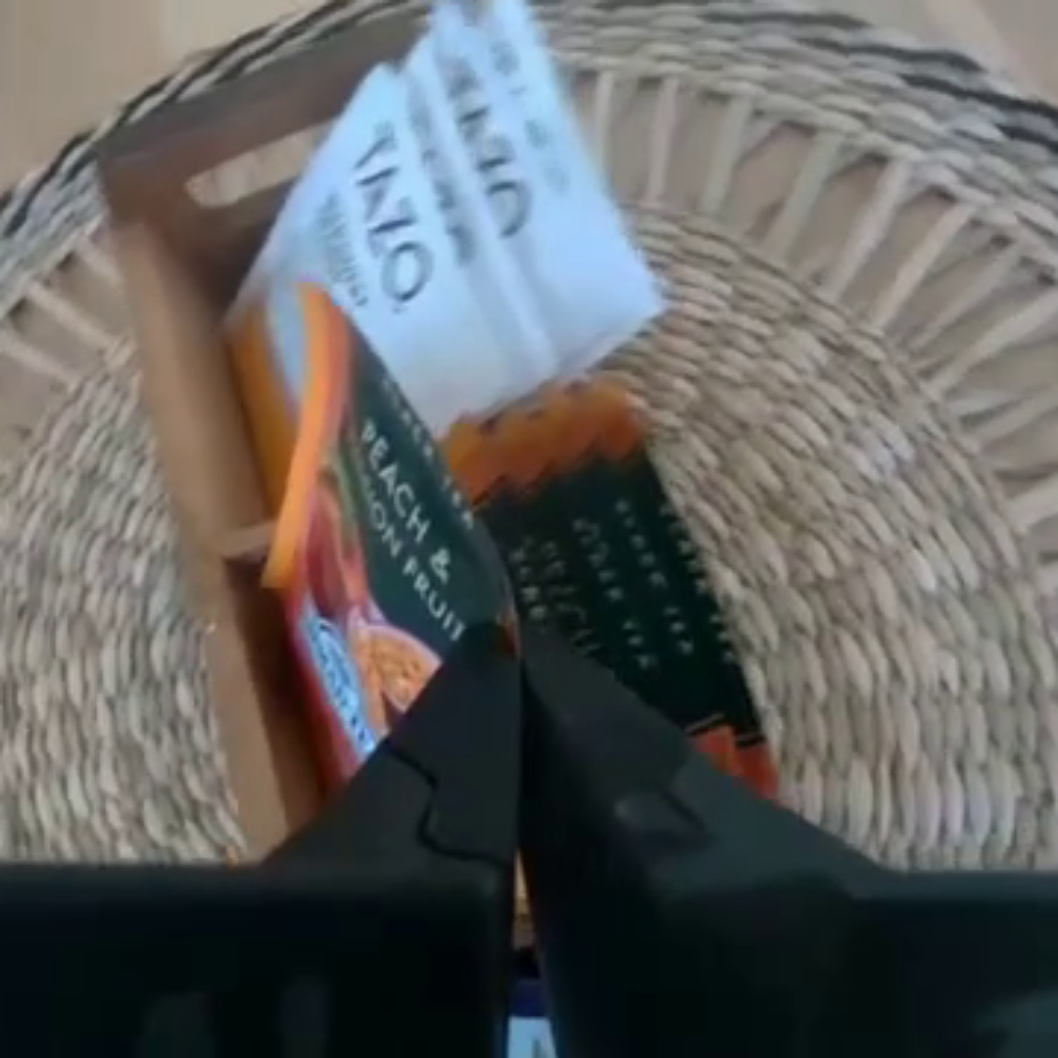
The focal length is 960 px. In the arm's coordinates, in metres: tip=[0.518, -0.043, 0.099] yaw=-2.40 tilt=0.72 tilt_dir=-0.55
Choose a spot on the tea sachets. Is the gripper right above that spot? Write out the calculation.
Tea sachets: pixel (398, 545)
Where the gripper would land: (592, 768)
Gap right in the picture ≈ -0.019 m
Gap up in the picture ≈ 0.023 m
Picture right, in the arm's axes = (cos(yaw), sin(yaw)) = (cos(-2.40), sin(-2.40)) = (-0.737, -0.675)
Picture up, in the arm's axes = (-sin(yaw), cos(yaw)) = (0.675, -0.737)
Move = gap right × picture right + gap up × picture up = -0.019 × (-0.737, -0.675) + 0.023 × (0.675, -0.737) = (0.030, -0.004) m
Target = tip + move = (0.518, -0.043) + (0.030, -0.004) = (0.548, -0.047) m
Distance to move = √(0.030² + (-0.004)²) = 0.030 m
Lined up (within 0.02 m)? 0.030 ≥ 0.02, so no
